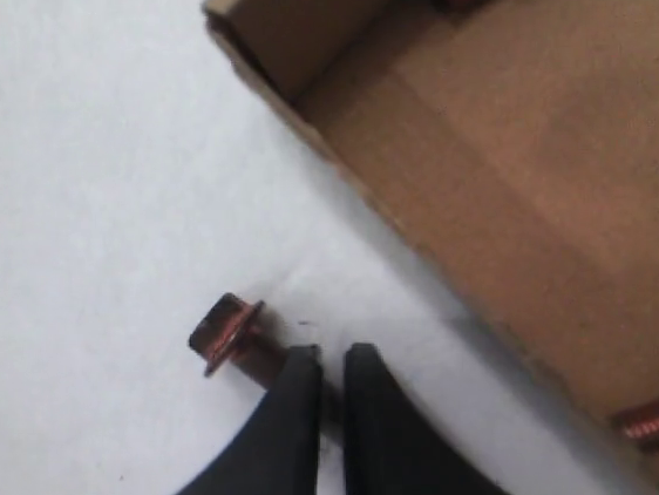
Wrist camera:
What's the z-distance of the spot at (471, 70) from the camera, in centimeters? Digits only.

13.2

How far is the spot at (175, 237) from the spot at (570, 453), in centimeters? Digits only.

10.7

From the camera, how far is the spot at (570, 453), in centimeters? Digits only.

13.5

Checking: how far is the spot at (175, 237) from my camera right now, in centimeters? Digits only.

14.1

